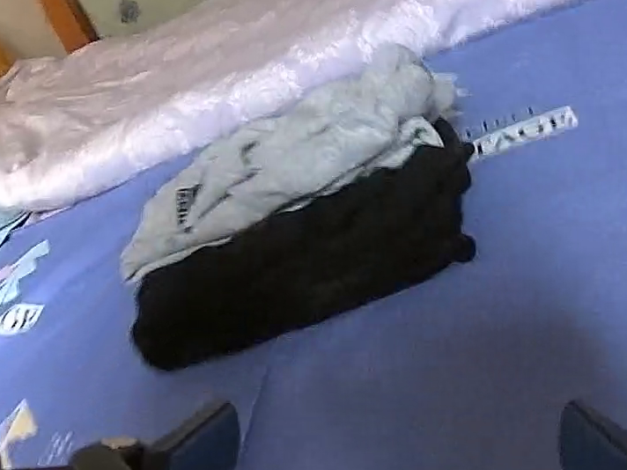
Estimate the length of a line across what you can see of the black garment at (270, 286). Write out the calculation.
Physical span ~ 26.6 cm
Edge pixels: (142, 354), (469, 183)
Span in pixels = sqrt((469 - 142)**2 + (354 - 183)**2) = 369 px
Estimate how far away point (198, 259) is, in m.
0.434
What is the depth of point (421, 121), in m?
0.439
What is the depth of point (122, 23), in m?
2.172
